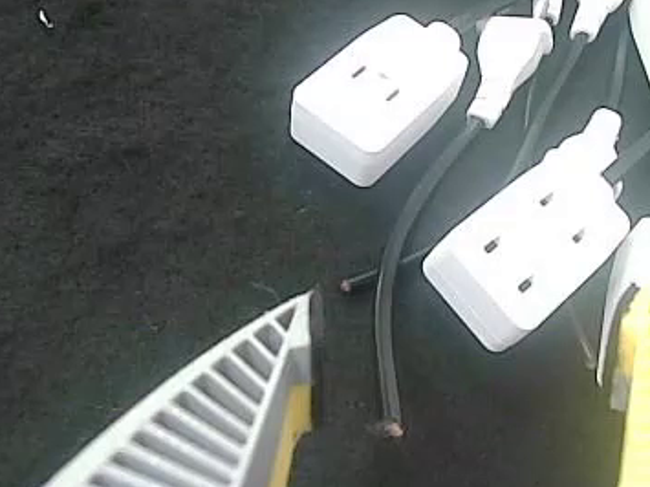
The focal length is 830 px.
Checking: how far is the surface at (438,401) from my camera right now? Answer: 203 millimeters
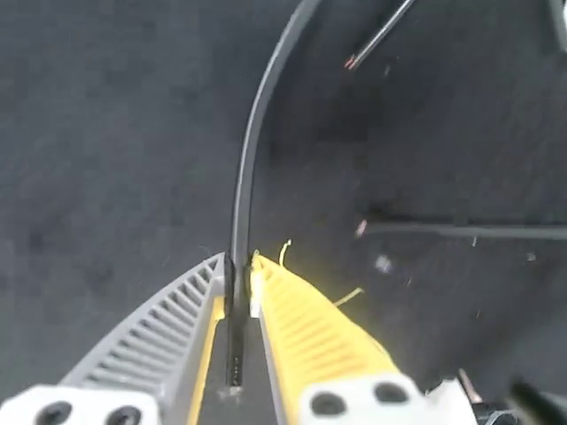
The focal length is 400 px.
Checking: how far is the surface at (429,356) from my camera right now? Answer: 232 millimeters
